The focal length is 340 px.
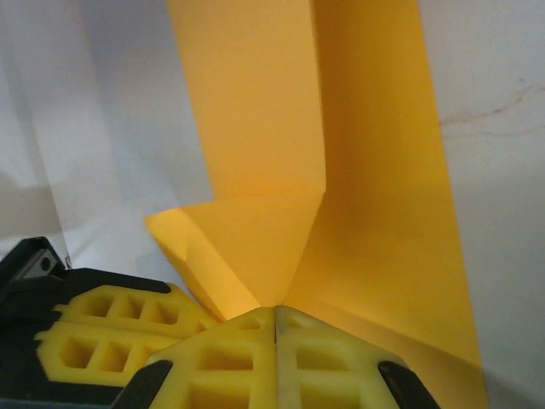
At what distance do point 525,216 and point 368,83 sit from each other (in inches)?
1.77

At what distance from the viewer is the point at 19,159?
55.9 centimetres

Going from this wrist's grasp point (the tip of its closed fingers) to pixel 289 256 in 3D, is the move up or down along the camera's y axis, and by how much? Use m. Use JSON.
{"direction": "up", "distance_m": 0.018}

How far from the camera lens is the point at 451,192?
0.074m

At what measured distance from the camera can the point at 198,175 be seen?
159mm

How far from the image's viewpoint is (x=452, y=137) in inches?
2.80

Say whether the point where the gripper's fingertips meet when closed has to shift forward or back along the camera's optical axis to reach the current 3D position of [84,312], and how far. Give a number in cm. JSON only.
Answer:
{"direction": "forward", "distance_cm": 2.4}

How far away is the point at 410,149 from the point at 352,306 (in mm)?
53

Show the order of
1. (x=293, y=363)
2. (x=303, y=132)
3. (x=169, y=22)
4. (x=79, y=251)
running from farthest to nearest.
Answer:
(x=79, y=251)
(x=169, y=22)
(x=303, y=132)
(x=293, y=363)

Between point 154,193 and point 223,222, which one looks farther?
point 154,193

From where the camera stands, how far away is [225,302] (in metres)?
0.115

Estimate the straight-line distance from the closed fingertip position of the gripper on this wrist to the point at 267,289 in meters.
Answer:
0.010

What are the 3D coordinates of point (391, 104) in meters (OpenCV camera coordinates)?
(0.029, -0.024, 0.079)

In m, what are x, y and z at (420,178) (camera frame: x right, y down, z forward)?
(0.035, -0.006, 0.079)

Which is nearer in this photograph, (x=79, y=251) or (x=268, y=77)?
(x=268, y=77)

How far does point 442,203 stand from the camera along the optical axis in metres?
0.076

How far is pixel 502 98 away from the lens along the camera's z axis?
0.063 metres

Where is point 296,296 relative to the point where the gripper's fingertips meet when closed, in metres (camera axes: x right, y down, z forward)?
(0.008, 0.001, 0.030)

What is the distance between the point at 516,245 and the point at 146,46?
17.3cm

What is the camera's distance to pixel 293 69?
3.91 inches

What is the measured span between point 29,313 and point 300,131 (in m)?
0.109

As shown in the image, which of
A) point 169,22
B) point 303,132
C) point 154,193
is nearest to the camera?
point 303,132

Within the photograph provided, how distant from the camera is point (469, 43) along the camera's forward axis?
0.064 meters

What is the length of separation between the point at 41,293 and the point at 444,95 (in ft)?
0.465

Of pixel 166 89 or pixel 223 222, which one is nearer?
pixel 223 222

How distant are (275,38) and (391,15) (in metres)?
0.038

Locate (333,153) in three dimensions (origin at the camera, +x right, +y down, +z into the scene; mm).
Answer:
(18, -15, 96)
